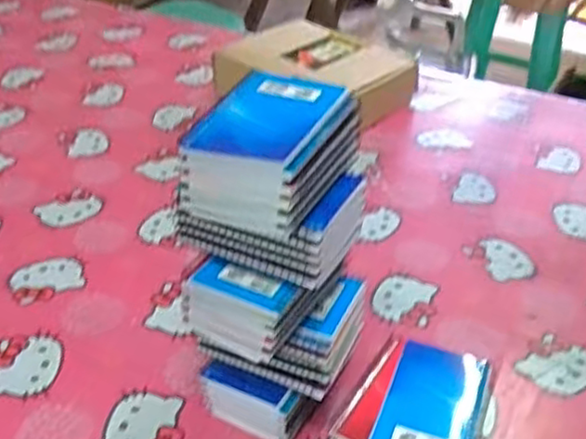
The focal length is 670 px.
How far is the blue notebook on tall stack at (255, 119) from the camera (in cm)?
50.9
